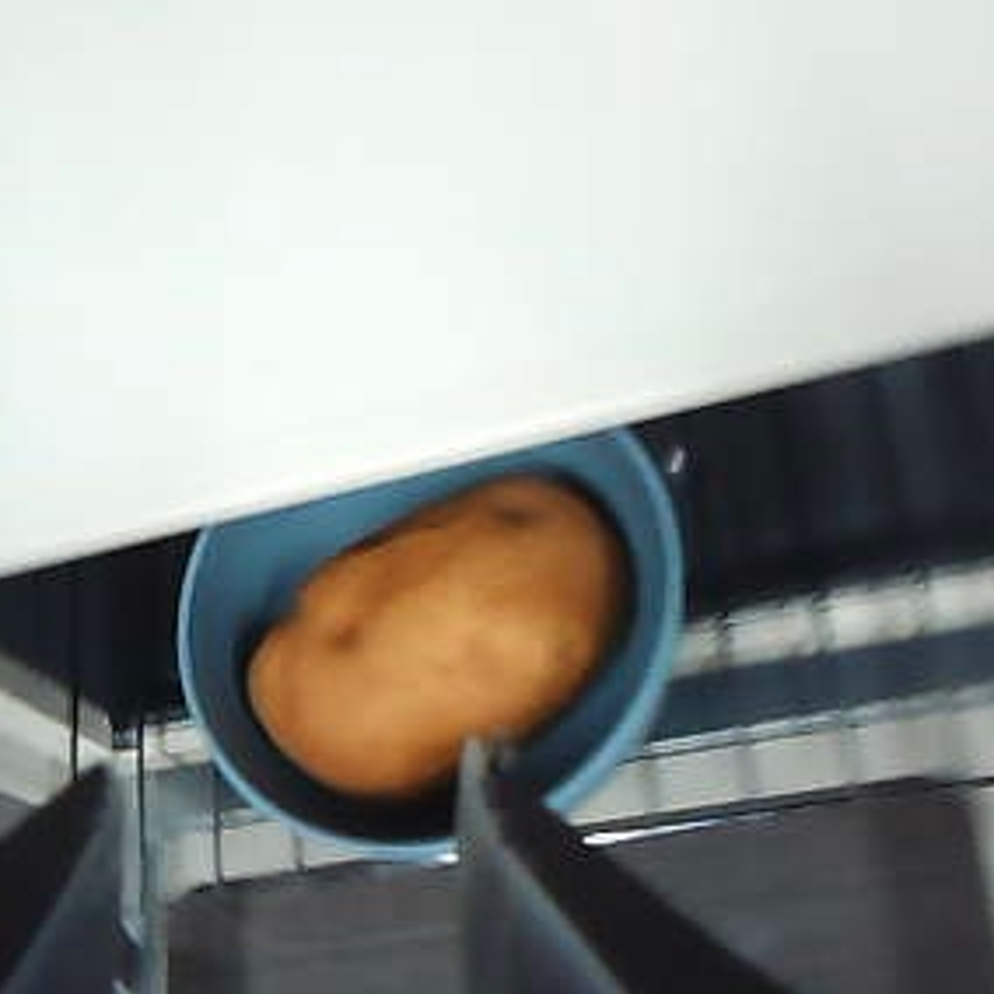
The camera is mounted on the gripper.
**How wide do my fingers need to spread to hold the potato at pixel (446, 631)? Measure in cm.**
roughly 5.3 centimetres

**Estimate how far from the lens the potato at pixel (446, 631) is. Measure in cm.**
roughly 34.6 centimetres

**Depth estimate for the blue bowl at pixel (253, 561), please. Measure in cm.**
roughly 37.9 centimetres

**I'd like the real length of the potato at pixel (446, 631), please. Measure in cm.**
roughly 9.1 centimetres

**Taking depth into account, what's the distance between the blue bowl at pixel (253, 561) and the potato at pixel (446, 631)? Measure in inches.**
roughly 2.2 inches

